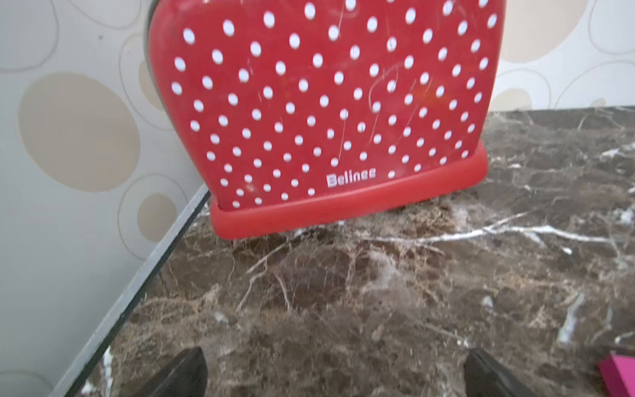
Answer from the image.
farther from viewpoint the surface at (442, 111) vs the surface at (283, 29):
the surface at (442, 111)
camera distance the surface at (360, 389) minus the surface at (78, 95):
-11.2cm
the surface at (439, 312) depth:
18.4cm
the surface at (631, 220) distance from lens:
20.5cm
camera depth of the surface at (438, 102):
19.7cm
